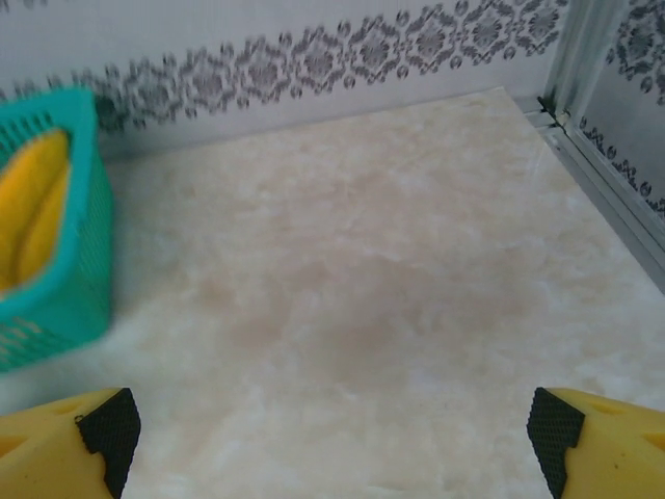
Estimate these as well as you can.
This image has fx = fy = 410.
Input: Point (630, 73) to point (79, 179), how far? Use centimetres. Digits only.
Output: 50.6
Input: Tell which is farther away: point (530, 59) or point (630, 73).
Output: point (530, 59)
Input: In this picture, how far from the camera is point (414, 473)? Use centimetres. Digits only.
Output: 24.3
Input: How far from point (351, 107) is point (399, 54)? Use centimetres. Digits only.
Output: 7.7
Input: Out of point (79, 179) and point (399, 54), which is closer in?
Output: point (79, 179)
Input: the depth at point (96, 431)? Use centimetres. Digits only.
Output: 7.9
